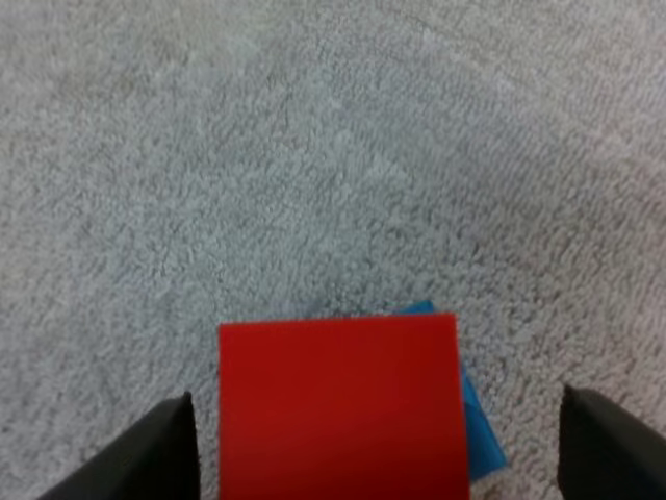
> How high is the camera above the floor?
approx. 7.2 inches
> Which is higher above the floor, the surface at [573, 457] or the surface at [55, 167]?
the surface at [573, 457]
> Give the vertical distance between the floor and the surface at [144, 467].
approx. 3.7 inches
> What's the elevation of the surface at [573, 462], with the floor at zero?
approx. 3.0 inches
